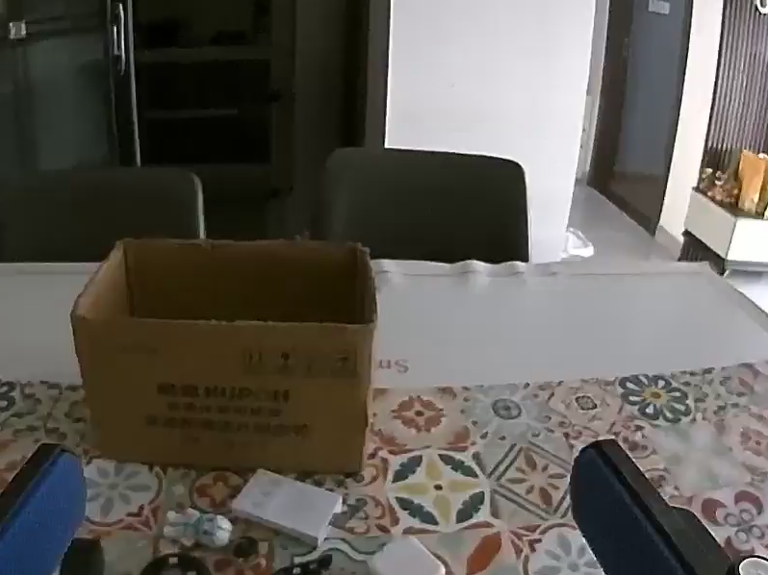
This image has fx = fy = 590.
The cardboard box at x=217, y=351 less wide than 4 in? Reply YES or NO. NO
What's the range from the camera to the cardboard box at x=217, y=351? The depth is 42.6 cm.
